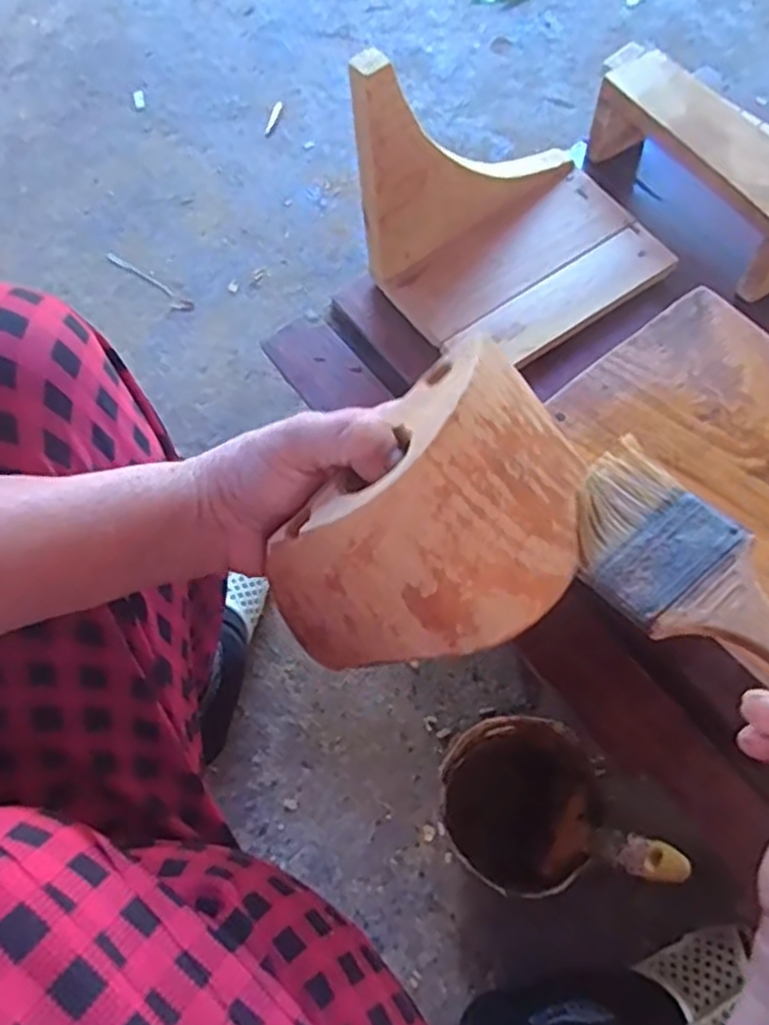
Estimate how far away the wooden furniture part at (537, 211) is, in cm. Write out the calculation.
Edges: (352, 57), (611, 310)
Physical size: about 26.0 cm
Apparent size = sqrt((611 - 352)^2 + (310 - 57)^2) = 362 px
Focal length: about 760 px
Distance from the camera = focal length * physical size / apparent size = 760 * 26.0 / 362 = 54.6 cm
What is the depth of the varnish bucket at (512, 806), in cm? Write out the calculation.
Edges: (523, 716), (523, 898)
Physical size: about 14.1 cm
Apparent size = 898 - 716 = 182 px
Distance from the camera = focal length * physical size / apparent size = 760 * 14.1 / 182 = 58.9 cm
